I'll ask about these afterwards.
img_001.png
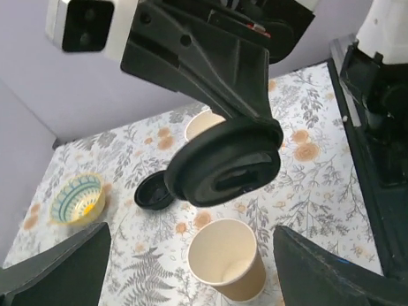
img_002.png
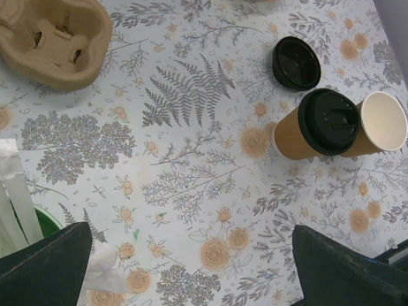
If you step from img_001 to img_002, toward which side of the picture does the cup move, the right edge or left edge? right edge
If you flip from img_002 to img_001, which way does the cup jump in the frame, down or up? down
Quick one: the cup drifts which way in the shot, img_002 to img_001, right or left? left
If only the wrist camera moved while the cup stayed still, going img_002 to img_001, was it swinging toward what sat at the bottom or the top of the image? the top
